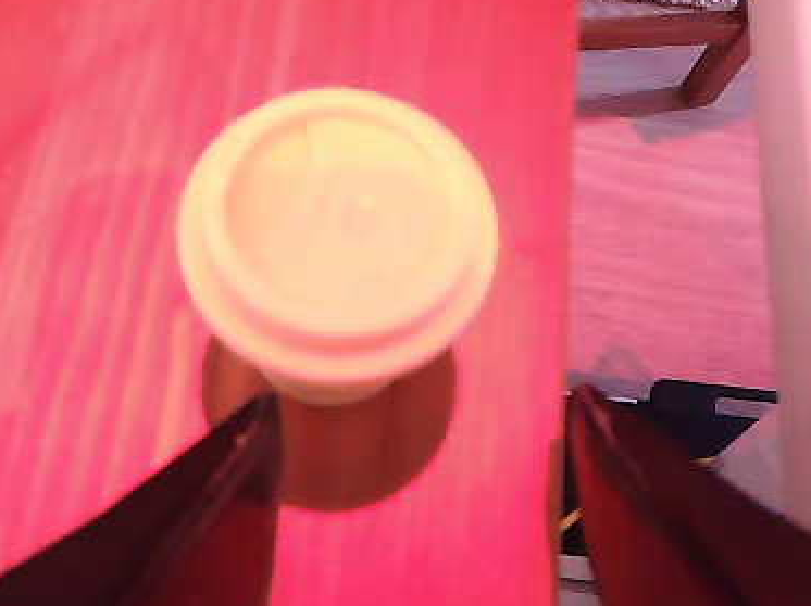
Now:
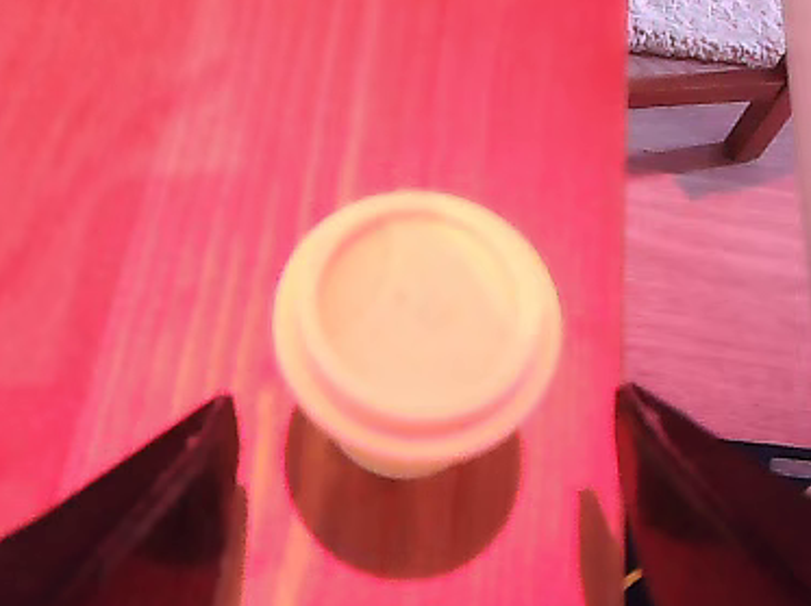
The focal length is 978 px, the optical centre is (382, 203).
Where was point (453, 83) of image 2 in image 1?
out of view
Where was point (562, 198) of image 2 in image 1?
[507, 111]
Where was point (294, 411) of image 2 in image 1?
[209, 336]
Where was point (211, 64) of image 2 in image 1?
out of view
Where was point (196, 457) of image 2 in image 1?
on the gripper
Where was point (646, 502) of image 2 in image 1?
on the gripper
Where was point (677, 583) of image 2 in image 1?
on the gripper
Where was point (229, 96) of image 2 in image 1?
out of view
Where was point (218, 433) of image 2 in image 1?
on the gripper
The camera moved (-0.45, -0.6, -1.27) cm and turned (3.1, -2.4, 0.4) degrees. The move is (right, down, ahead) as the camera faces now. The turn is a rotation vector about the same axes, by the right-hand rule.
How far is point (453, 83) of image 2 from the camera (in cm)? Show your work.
Match in image 1: out of view, so can't triangulate
Estimated depth ~ 18.9 cm
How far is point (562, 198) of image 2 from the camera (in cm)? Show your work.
Match in image 1: (507, 111)
Lens distortion: small
With the camera's turn undone = (507, 111) rotated by (-3.1, 2.4, -0.4) degrees = (548, 163)
Parallax in y = 163 - 198 = -35 px
Pixels from centre = 163 - 203 = -40 px
Depth = (focal length * move down - pixels from centre * move ahead) / parallax = (978 * (-0.6) - (-40) * (-1.27)) / (-35) = (-586.8 - 50.8) / (-35) = -637.6 / (-35) = 18.2 cm
